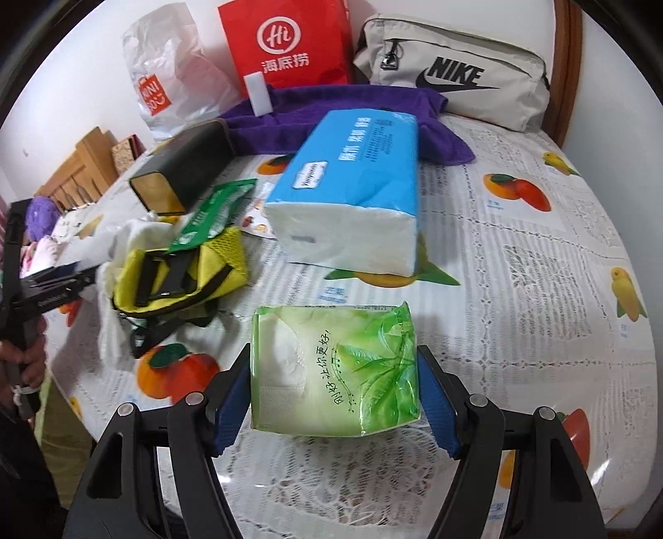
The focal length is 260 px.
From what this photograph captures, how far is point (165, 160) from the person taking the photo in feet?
0.644

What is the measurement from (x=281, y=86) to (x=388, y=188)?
1.466 ft

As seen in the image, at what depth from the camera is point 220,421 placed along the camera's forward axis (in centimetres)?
6.4

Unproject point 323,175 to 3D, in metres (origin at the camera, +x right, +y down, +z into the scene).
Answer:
(-0.008, -0.062, 0.139)

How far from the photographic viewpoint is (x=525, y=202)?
0.195 meters

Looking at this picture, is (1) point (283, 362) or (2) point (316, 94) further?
(2) point (316, 94)

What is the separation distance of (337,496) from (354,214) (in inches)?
5.68

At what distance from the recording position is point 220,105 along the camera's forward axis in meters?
0.400

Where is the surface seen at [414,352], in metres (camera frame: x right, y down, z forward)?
(0.033, 0.030, 0.101)

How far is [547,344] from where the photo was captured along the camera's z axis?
0.393 ft

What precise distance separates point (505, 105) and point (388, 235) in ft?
1.285

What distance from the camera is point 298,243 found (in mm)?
157

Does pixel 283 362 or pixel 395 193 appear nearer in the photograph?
pixel 283 362

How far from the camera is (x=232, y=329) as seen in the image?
0.153 meters

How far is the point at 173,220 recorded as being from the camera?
23.4cm

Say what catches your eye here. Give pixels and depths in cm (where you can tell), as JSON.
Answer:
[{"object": "blue tissue pack", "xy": [348, 183], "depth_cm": 13.2}, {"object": "yellow pouch", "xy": [178, 274], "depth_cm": 15.2}, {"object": "Nike bag", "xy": [456, 71]}, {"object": "green tissue pack", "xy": [336, 369], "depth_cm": 9.6}, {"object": "red paper bag", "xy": [286, 42]}, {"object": "white block", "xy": [259, 95], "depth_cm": 32.0}]

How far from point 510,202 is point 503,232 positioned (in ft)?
0.163

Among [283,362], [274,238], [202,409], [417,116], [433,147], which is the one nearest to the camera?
[202,409]
